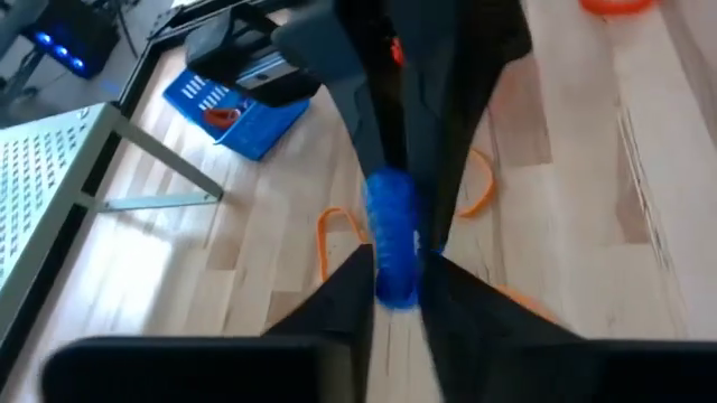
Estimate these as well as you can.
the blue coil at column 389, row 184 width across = 1 centimetre.
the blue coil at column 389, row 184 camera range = 10 centimetres.
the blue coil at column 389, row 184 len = 4 centimetres.
